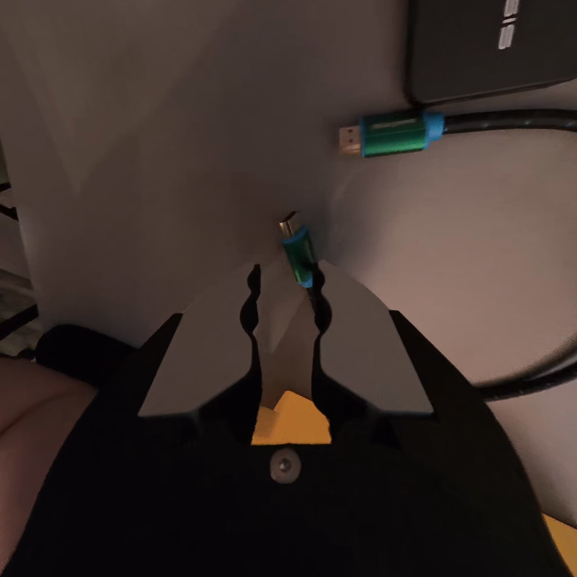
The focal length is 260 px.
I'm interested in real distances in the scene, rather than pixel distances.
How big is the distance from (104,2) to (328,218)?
5.71 inches

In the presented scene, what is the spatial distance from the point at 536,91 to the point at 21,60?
249 millimetres

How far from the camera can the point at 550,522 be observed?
0.211m

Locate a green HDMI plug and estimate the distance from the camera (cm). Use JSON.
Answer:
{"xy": [298, 256], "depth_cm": 13.7}

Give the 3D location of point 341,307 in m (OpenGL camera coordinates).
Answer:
(0.020, -0.007, -0.098)

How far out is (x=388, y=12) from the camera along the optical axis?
0.102 m

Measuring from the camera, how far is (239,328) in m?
0.088

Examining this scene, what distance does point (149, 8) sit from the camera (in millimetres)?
117

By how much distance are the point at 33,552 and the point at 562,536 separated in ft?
1.070

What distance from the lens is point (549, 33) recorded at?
3.49 inches

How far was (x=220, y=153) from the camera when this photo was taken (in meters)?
0.141

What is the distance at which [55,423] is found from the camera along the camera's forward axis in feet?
0.673

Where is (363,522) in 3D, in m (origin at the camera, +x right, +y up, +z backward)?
(0.012, -0.038, -0.044)

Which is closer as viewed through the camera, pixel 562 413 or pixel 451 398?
pixel 451 398

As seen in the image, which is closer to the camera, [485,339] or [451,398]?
[451,398]

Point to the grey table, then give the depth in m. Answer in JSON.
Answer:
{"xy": [144, 136], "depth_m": 0.145}

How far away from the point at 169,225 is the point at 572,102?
7.96 inches

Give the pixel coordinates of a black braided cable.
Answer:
(554,375)

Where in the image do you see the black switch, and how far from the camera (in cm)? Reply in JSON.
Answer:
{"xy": [506, 27], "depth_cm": 9.0}

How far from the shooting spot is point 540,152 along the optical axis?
0.113m

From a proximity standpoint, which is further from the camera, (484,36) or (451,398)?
(484,36)
